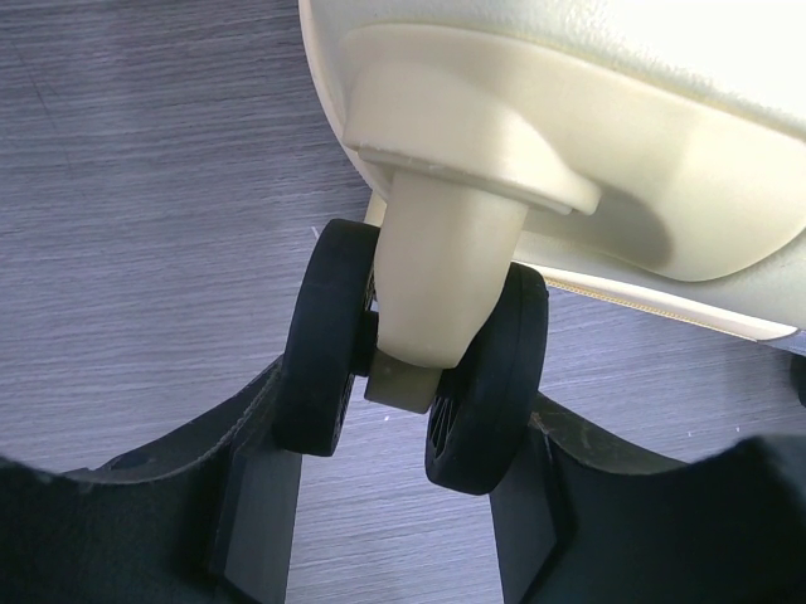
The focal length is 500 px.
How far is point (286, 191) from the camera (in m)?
0.270
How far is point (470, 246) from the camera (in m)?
0.089
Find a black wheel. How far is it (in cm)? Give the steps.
Position in the image: (480, 412)
Edges: (454, 490), (528, 269)
Apparent span = √((528 − 454)² + (490 − 269)²) = 233 px
Actual span ≈ 5.0 cm
Distance = focal length × actual span ÷ apparent span = 500 × 5.0 ÷ 233 = 10.7 cm
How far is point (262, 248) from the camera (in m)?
0.276
